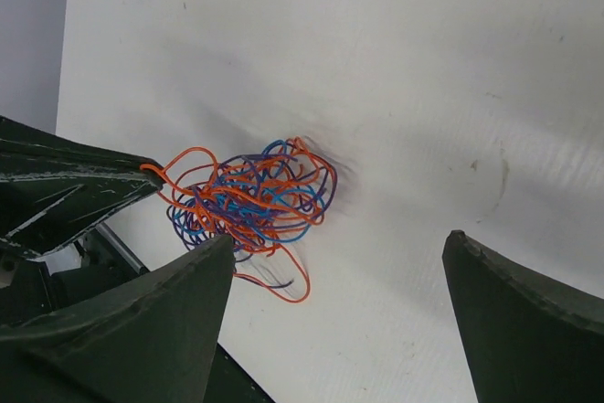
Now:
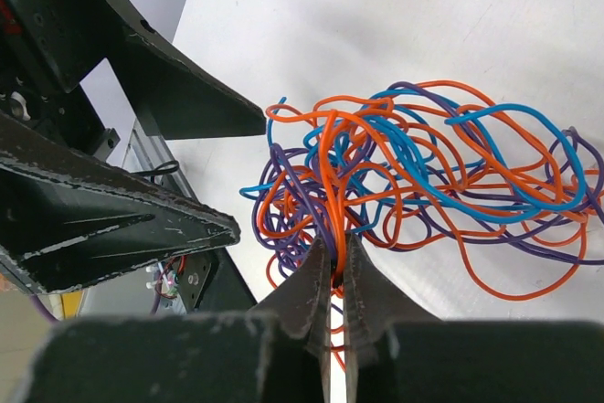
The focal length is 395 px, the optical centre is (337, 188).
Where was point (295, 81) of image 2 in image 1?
[203, 118]
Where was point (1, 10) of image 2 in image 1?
out of view
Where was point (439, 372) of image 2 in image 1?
on the gripper
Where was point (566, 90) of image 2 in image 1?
[445, 103]
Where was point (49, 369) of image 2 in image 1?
on the gripper
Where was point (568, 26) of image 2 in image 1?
[435, 47]
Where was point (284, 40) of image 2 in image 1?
[182, 78]
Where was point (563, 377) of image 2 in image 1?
on the gripper
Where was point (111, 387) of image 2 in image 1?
on the gripper
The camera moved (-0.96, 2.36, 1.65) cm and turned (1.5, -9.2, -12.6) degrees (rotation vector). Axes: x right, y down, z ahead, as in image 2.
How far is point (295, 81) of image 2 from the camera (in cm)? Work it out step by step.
Same point in image 1: (203, 118)
Lens distortion: small
Without the rotation = (203, 118) rotated by (-1.5, 9.2, 12.6) degrees = (287, 111)
Disparity in y = 111 - 81 = 30 px
Pixels from centre = 111 - 188 = -77 px
Depth = (focal length * move down - pixels from centre * move ahead) / disparity = (395 * 2.36 - (-77) * 1.65) / 30 = (932.2 - (-127.05)) / 30 = 1059.25 / 30 = 35.3 cm
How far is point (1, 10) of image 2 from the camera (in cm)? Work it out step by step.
Same point in image 1: out of view, so can't triangulate
Depth by eye: about 16.3 cm
